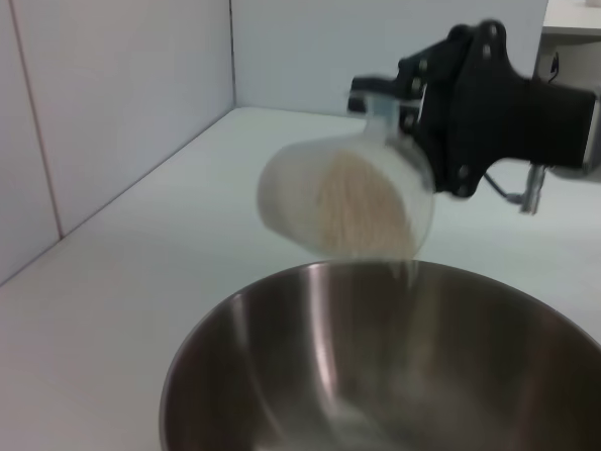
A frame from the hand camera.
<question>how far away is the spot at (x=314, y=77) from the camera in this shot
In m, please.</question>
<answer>0.842 m</answer>
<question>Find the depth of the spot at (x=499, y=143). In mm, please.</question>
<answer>353 mm</answer>
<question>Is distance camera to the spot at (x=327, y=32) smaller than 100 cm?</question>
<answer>Yes</answer>
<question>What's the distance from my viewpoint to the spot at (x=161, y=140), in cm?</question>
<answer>70.9 cm</answer>
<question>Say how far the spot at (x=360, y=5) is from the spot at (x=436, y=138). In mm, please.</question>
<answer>482 mm</answer>
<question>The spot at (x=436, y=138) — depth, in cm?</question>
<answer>35.4 cm</answer>
